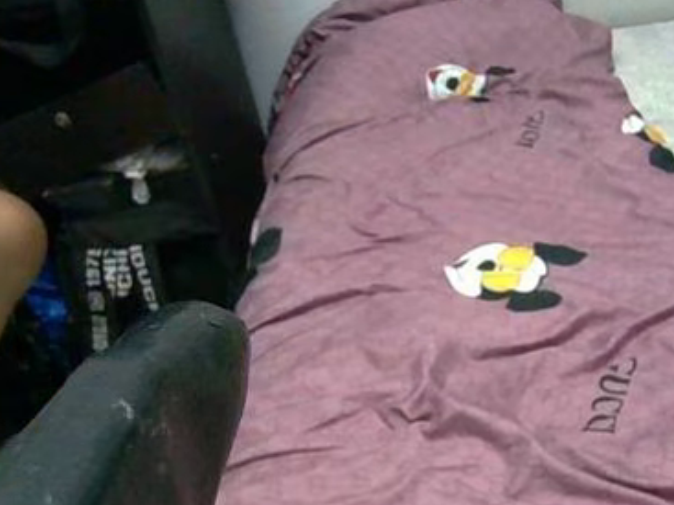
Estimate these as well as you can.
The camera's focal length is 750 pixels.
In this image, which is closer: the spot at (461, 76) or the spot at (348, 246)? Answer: The spot at (348, 246)
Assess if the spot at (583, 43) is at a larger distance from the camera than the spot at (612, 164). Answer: Yes
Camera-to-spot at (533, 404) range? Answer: 52.0 centimetres
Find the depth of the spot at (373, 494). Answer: 48.7 centimetres
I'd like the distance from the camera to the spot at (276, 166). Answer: 100.0 centimetres
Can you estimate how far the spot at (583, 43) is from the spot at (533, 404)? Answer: 72.8 centimetres
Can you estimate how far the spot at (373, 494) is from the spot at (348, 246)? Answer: 33.5 centimetres
